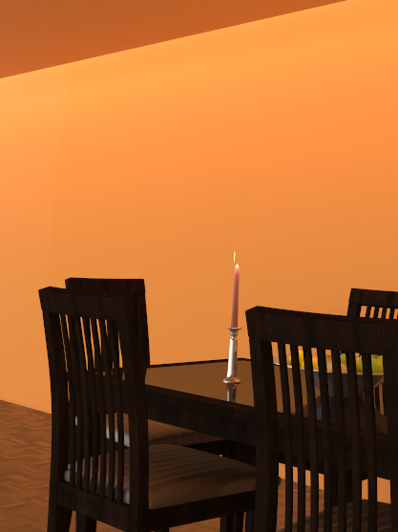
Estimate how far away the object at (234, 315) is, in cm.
206.7
